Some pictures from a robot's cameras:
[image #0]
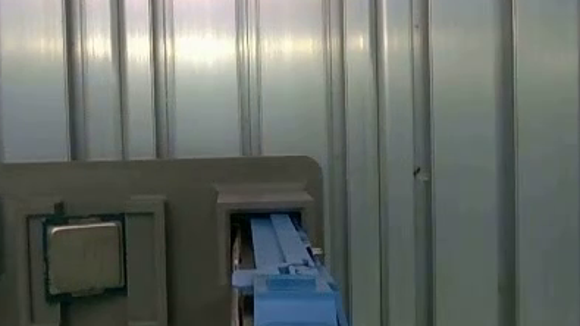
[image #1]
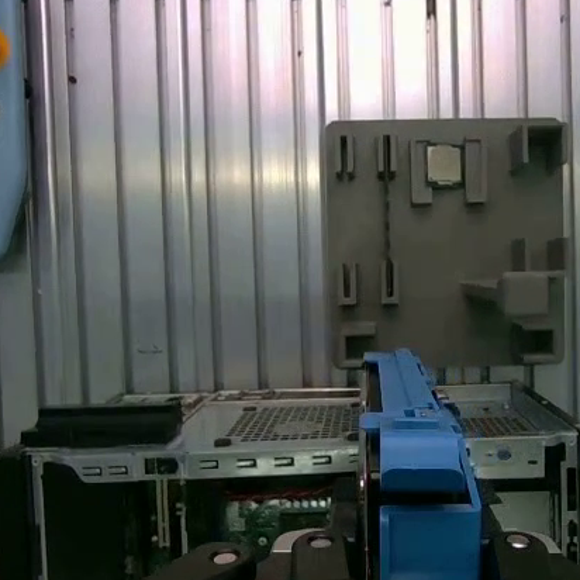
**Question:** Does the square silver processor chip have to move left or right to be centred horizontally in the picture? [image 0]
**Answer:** right

